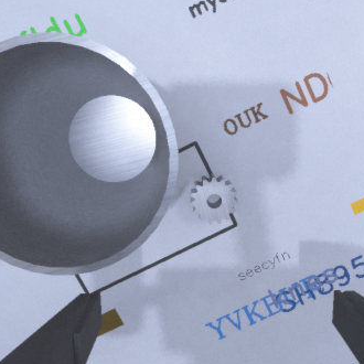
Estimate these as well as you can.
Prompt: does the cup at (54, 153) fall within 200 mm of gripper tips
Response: Yes.

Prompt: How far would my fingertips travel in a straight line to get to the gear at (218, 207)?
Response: 88 mm.

